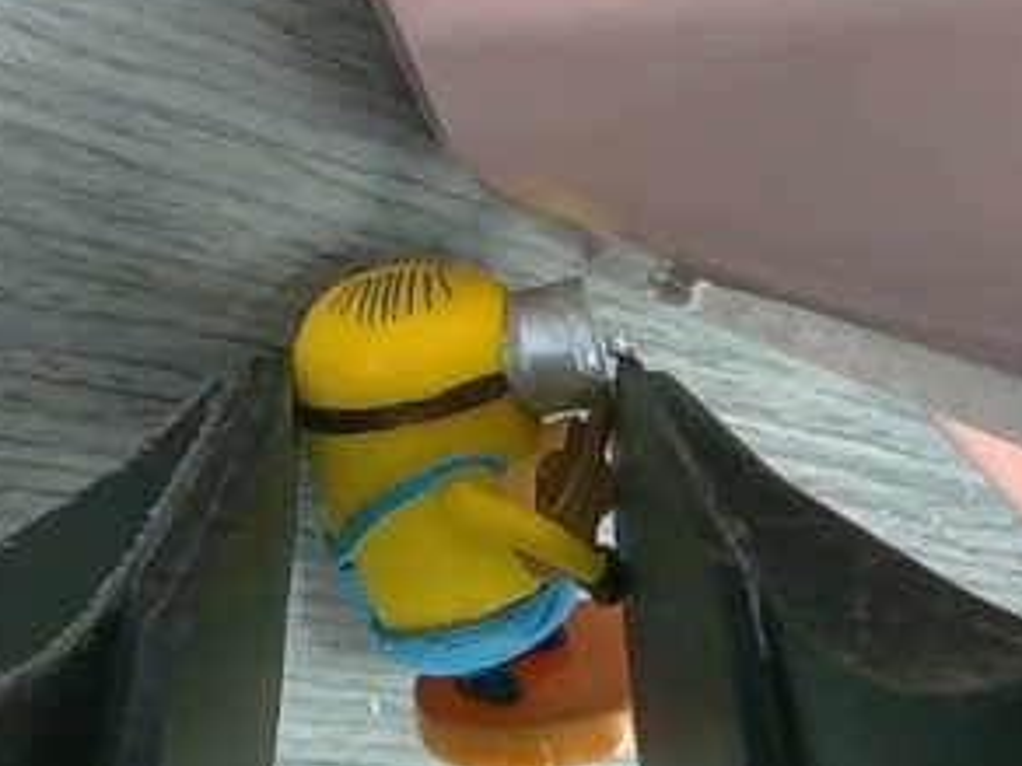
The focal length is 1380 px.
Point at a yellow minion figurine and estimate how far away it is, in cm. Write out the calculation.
Position in the image: (428, 372)
Edge pixels: (443, 267), (477, 696)
Size in the image = sqrt((477 - 443)^2 + (696 - 267)^2) = 430 px
True size ≈ 4.6 cm
Distance from the camera = focal length * true size / size in the image = 1380 * 4.6 / 430 = 14.8 cm
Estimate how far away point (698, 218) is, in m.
0.10
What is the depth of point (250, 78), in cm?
14.7
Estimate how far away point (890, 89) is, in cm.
7.2
